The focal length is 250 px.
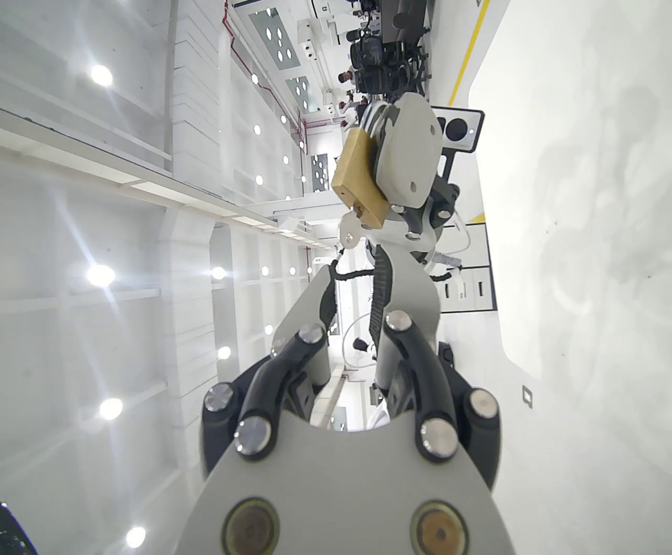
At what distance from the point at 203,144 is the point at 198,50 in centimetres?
140.1

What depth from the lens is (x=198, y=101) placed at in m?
3.47

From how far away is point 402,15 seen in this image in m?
2.87

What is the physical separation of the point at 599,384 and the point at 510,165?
14.10 inches

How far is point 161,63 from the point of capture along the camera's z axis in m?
3.20

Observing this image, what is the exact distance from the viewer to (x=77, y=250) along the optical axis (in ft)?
7.19

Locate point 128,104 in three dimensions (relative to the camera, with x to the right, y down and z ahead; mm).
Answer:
(-2478, -1869, 2757)

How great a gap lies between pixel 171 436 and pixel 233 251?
2.73 m

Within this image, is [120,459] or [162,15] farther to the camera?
[162,15]

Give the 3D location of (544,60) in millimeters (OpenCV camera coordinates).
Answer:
(276, -271, 312)

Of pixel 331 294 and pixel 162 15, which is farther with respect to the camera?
pixel 162 15

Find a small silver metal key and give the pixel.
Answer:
[348,233]

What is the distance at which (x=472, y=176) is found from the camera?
243.5cm

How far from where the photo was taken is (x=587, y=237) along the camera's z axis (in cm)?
28.4

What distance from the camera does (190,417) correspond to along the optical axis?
3091 millimetres

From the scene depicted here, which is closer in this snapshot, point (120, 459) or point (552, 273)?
point (552, 273)

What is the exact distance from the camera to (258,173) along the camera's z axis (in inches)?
198.61

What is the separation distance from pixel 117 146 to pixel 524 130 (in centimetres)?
368.0
